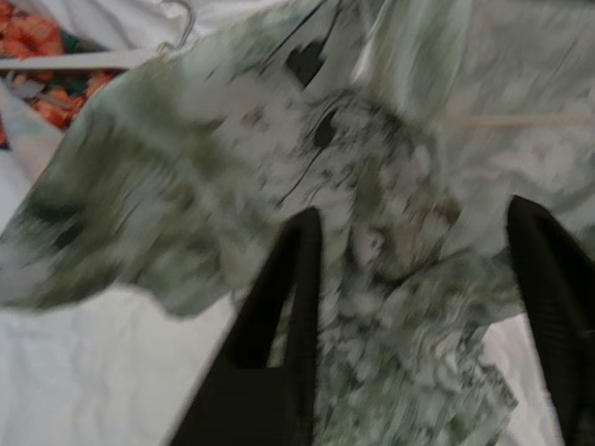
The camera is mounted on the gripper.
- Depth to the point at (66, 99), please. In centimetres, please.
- Approx. 83.1cm
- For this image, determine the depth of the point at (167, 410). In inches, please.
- Approx. 23.7in
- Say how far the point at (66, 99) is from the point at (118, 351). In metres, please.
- Approx. 0.423m
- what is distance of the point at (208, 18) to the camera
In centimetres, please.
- Approx. 84.1cm
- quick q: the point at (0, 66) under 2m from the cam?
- Yes
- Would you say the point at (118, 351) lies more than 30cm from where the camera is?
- Yes
